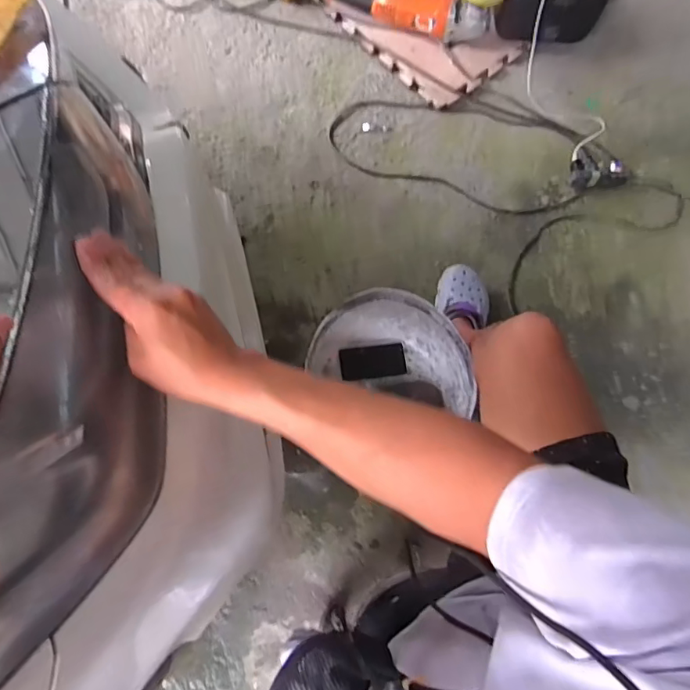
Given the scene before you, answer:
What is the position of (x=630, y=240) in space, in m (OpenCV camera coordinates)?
(0.740, -0.270, 1.311)

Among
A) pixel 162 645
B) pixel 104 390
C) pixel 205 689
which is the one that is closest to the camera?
pixel 104 390

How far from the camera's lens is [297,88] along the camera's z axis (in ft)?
4.636

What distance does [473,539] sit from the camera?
0.415 meters

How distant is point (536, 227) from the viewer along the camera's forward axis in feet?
4.285

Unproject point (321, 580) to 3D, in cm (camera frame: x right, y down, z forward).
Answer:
(-4.7, 48.4, 104.2)

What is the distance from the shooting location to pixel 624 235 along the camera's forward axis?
51.75 inches

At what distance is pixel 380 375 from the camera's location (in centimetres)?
104.8

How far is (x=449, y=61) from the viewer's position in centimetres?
135.8

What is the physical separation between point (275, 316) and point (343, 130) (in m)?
0.555

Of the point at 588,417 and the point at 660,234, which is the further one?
the point at 660,234

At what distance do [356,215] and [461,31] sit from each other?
0.581 meters

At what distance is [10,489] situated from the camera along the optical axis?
0.391 m

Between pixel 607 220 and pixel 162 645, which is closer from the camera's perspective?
pixel 162 645

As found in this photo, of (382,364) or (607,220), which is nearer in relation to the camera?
(382,364)

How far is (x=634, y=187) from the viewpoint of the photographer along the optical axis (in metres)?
1.307

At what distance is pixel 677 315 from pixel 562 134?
0.563 m

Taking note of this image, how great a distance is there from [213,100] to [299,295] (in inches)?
24.44

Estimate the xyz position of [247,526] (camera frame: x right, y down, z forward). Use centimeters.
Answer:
(-12.0, 22.4, 62.6)

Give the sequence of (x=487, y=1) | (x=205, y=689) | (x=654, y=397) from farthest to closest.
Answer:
(x=487, y=1) → (x=654, y=397) → (x=205, y=689)

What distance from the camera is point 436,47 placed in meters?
1.377

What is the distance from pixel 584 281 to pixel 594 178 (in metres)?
0.280

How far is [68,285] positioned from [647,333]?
125.3 centimetres
